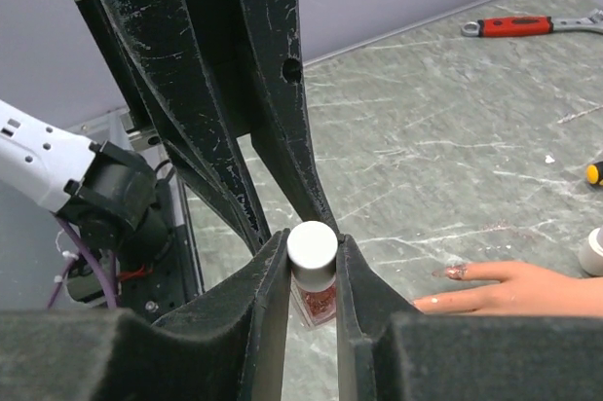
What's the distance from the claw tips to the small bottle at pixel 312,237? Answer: 1.8 cm, roughly.
